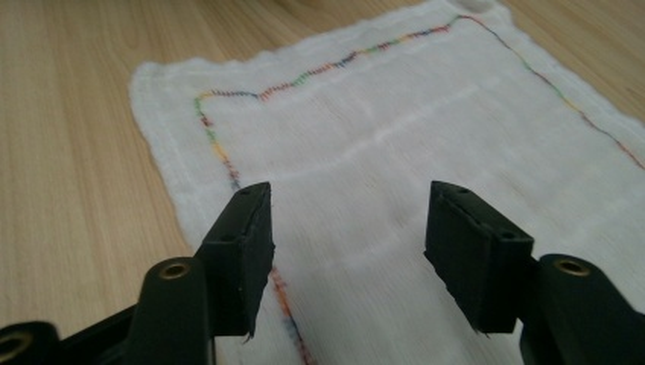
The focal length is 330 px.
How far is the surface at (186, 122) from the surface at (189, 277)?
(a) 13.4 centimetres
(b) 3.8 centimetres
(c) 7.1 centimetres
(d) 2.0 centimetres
a
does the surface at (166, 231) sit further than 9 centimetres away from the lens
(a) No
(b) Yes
b
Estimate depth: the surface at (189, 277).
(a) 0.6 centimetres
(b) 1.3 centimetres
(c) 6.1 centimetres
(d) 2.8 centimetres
c
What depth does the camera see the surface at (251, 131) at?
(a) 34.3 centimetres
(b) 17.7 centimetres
b
